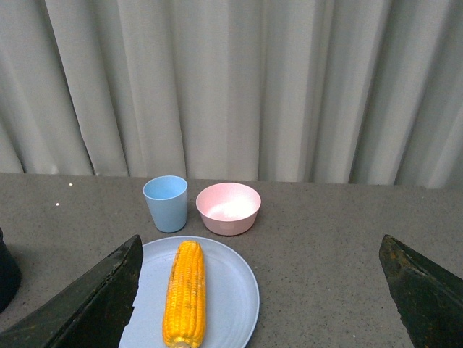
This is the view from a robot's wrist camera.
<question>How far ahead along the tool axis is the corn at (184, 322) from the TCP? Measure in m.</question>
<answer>0.123 m</answer>
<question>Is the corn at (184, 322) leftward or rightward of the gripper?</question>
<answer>left</answer>
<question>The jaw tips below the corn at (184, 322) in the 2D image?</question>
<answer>no</answer>
